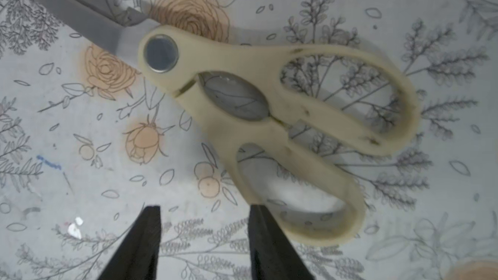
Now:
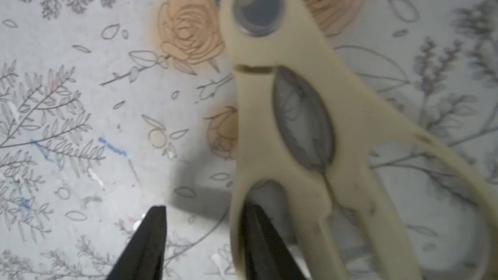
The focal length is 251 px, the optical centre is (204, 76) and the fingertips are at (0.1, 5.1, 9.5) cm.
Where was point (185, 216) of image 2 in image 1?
[110, 214]
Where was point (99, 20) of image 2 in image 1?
[37, 60]
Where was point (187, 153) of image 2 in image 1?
[111, 162]
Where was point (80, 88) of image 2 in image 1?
[21, 115]
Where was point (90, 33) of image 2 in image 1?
[29, 70]
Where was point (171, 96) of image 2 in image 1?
[97, 117]
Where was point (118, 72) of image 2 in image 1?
[53, 101]
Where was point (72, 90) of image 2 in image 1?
[14, 117]
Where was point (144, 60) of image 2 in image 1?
[74, 90]
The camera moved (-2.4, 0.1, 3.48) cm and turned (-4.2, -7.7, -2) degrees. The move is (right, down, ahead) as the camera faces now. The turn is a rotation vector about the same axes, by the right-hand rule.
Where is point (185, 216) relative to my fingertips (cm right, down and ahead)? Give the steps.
In image 1: (110, 214)
Lens distortion: small
Corrected for the turn = (110, 214) rotated by (4.2, 7.7, 2) degrees = (145, 184)
Shift in x = 145 − 185 = -40 px
Pixels from centre = 145 − 204 = -59 px
Depth = (focal length × move right − pixels from centre × move ahead) / shift = (251 × (-2.4) − (-59) × 3.48) / (-40) = (-602.4 − (-205.32)) / (-40) = -397.08 / (-40) = 9.9 cm
Right of the camera ≈ -0.7 cm
Down from the camera ≈ 5.2 cm
From the fingertips = (right, down, depth) − fingertips = (-0.7, 5.2, 9.9) − (0.1, 5.1, 9.5) = (-0.8, 0.1, 0.4) cm
Would closing now pinch that exact spot? yes
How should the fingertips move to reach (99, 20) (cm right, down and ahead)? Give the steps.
In image 1: (37, 60)
Lens distortion: small, but non-square pixels can throw off triangulation
Estimated depth ≈ 10.0 cm
Right of the camera = (x − centre x) × depth / focal length = (99 − 204) × 10.0 / 251 = -4.2 cm
Down from the camera = (y − centre y) × depth / focal length = (20 − 76) × 10.0 / 251 = -2.2 cm
From the fingertips = (right, down, depth) − fingertips = (-4.2, -2.2, 10.0) − (0.1, 5.1, 9.5) = (-4.3, -7.3, 0.5) cm
Would closing now pinch that exact spot? no
